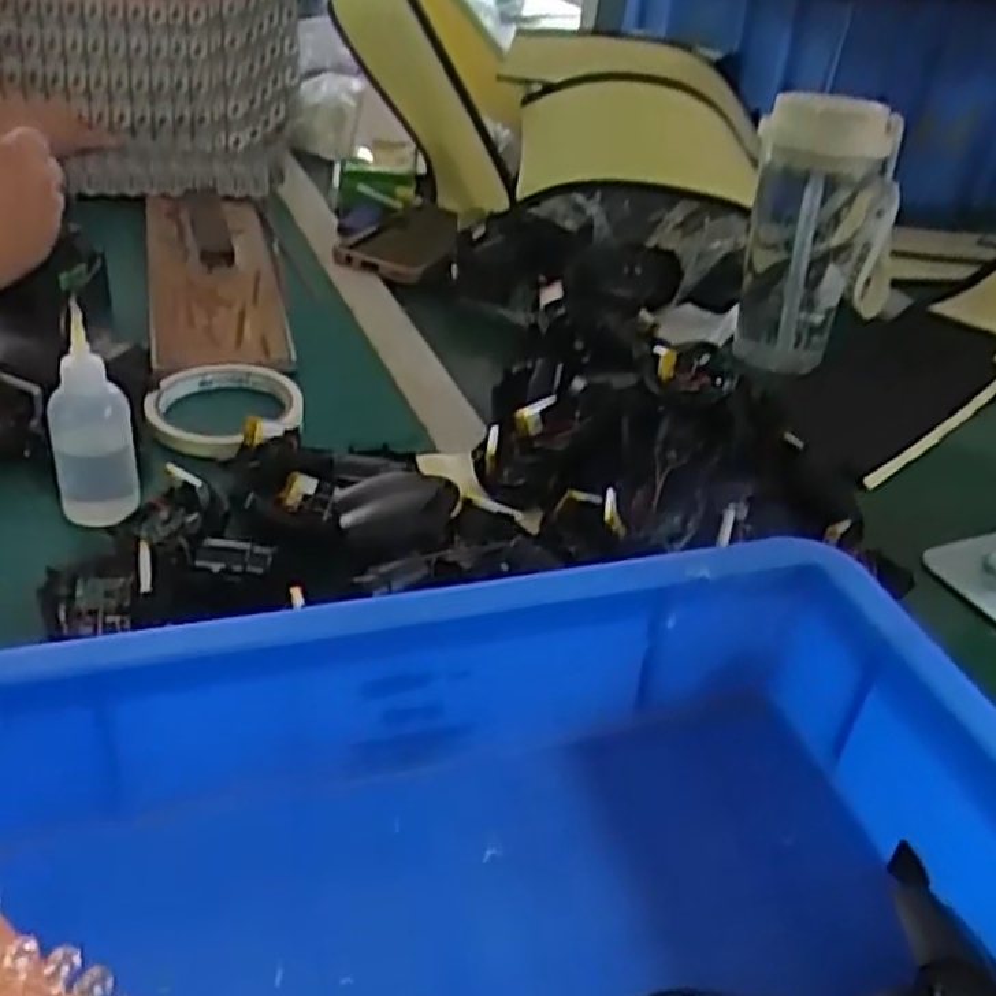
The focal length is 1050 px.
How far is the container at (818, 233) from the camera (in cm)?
78.5
